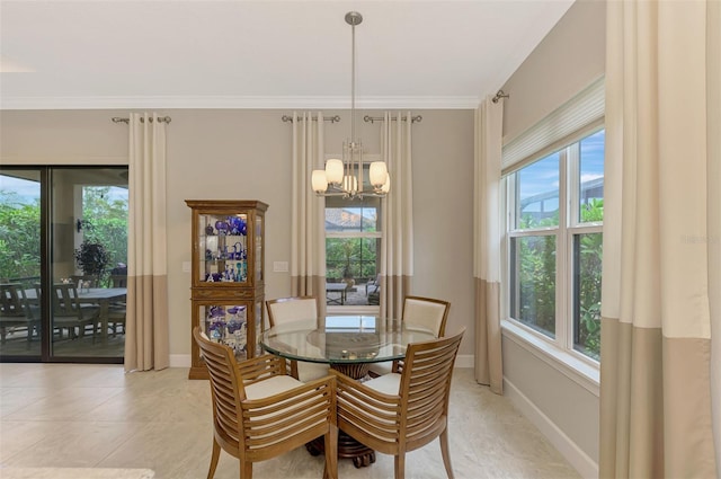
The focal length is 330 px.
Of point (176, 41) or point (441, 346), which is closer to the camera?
point (441, 346)

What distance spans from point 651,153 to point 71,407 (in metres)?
4.16

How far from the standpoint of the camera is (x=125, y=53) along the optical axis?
2.74m

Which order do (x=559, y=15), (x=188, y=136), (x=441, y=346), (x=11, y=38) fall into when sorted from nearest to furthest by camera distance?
1. (x=441, y=346)
2. (x=559, y=15)
3. (x=11, y=38)
4. (x=188, y=136)

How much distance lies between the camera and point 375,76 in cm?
306

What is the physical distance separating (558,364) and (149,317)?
3.82 m

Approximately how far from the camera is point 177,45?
103 inches

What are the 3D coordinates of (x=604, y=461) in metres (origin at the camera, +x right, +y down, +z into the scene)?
(0.99, 0.90, 1.35)

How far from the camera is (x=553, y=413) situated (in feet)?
7.46

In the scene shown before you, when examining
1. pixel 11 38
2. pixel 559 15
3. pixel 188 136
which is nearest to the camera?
pixel 559 15

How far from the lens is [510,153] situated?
9.59 feet

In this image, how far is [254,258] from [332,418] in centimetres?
197

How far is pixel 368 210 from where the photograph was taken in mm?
3709

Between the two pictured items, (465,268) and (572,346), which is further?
(465,268)

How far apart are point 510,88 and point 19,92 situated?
4.92 metres

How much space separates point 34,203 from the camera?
3744 millimetres

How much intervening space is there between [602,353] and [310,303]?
215cm

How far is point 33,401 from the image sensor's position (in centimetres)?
287

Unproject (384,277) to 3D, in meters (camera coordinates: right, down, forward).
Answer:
(0.26, 0.41, 3.52)

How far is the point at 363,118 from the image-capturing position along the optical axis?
361cm

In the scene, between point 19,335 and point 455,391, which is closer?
point 455,391

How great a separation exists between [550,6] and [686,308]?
6.68 ft

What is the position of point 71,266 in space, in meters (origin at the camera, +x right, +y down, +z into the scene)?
(-3.29, 0.31, 3.78)
